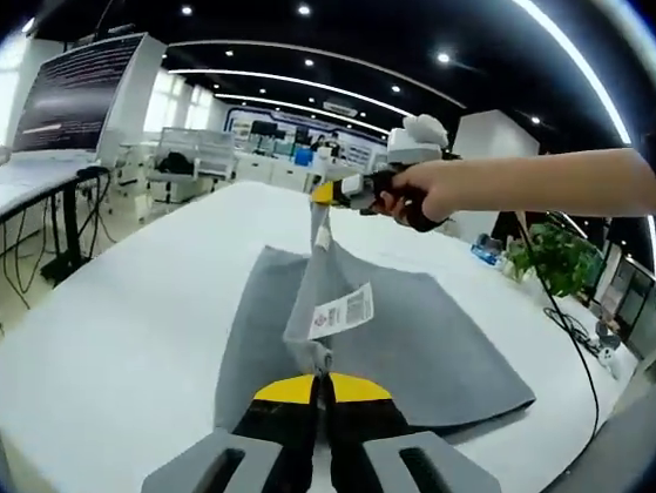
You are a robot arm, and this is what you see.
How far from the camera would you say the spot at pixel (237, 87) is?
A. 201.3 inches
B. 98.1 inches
A. 201.3 inches

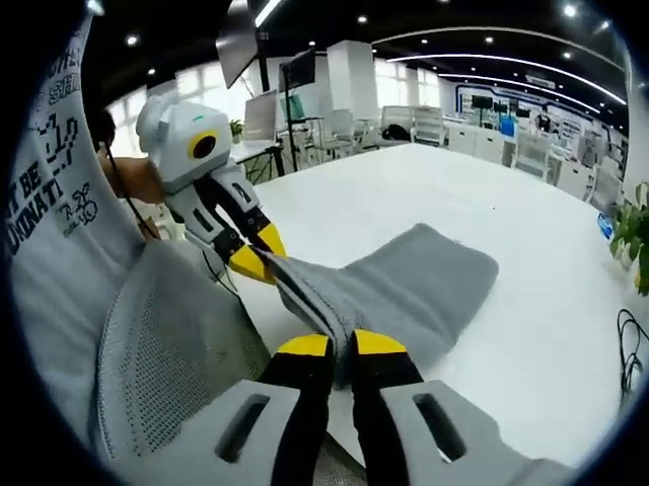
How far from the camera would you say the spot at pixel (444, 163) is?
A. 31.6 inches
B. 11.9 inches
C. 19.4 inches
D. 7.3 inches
A. 31.6 inches

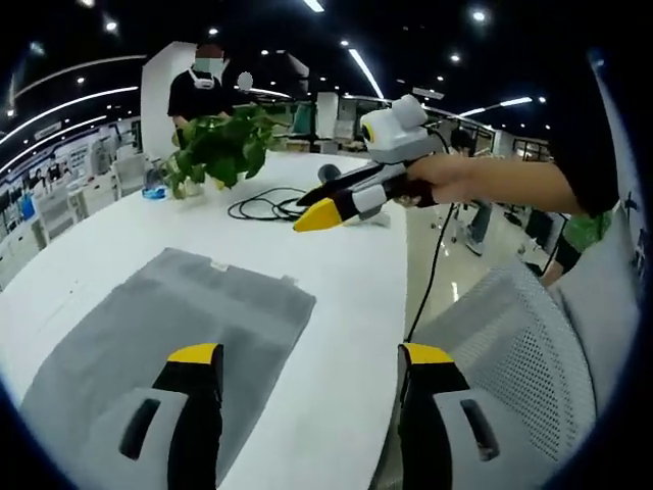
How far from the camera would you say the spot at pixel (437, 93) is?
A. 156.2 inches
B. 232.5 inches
A. 156.2 inches

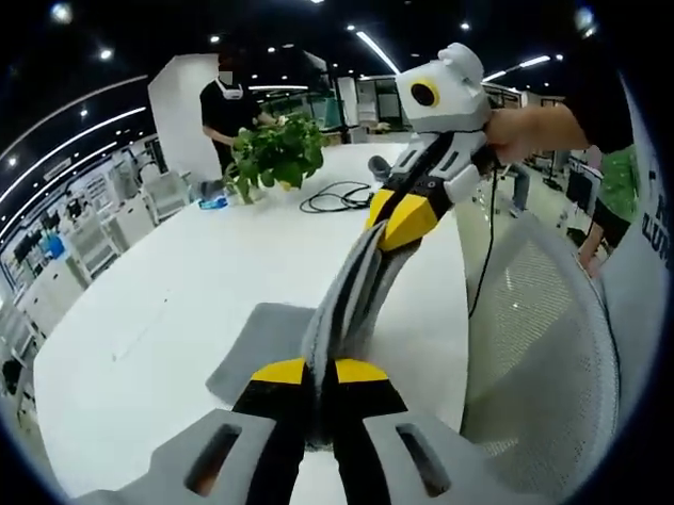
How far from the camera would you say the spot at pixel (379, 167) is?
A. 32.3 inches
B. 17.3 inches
A. 32.3 inches

